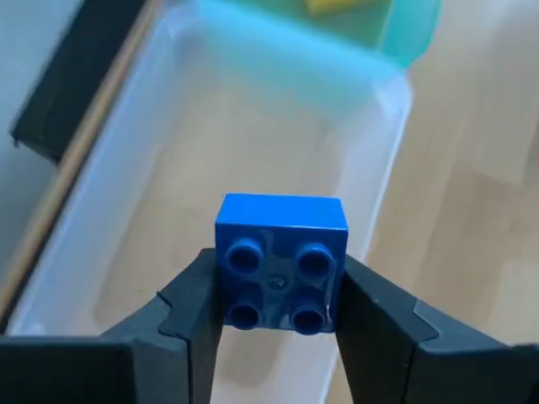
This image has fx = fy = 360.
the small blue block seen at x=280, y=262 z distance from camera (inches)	3.5
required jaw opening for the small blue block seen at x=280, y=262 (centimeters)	3.1
